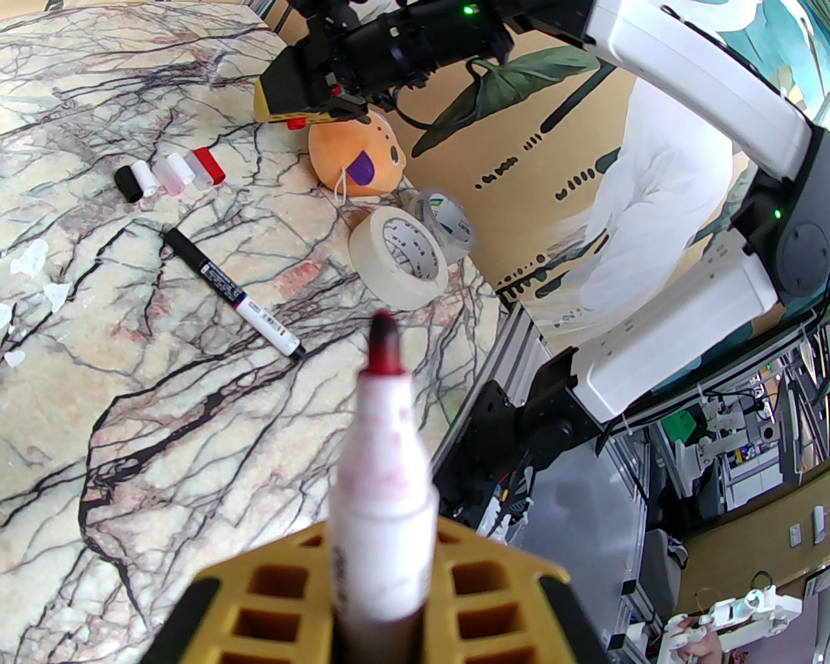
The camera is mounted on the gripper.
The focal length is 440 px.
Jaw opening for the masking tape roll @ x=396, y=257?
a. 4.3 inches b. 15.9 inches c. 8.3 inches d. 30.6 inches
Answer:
a
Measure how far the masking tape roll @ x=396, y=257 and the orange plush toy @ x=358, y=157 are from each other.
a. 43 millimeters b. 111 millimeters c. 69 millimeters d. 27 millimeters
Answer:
b
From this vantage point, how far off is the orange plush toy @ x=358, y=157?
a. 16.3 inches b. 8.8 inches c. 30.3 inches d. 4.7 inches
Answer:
a
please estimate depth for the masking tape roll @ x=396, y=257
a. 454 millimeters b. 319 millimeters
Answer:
a
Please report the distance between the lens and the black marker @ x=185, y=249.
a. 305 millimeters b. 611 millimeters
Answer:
a
